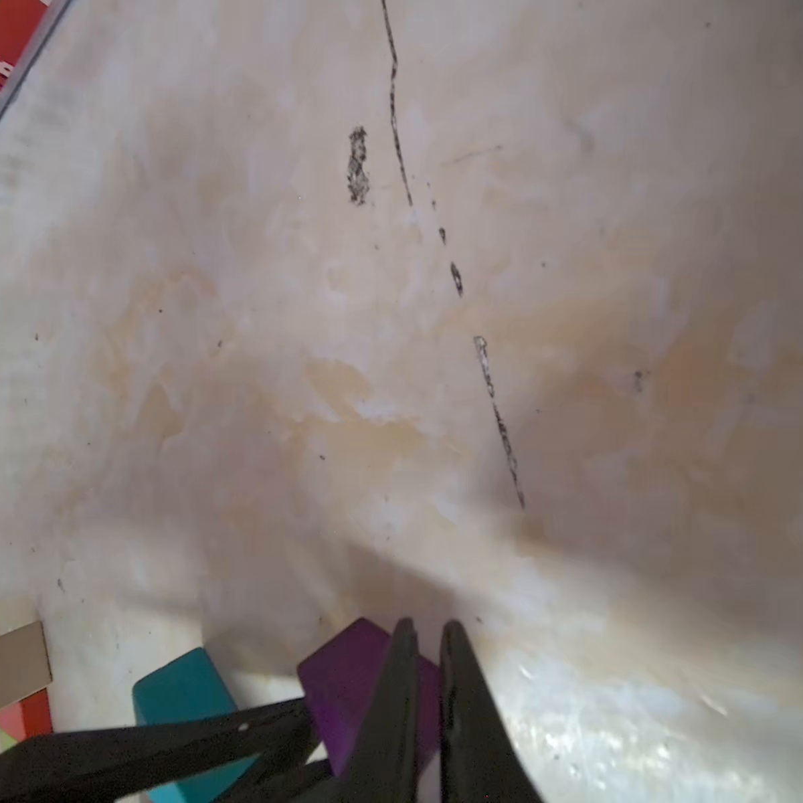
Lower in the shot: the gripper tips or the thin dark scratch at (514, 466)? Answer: the gripper tips
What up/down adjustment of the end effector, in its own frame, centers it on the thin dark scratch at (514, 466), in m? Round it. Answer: 0.02 m up
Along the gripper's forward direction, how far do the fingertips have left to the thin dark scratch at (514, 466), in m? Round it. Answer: 0.03 m
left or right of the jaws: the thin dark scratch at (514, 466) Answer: right
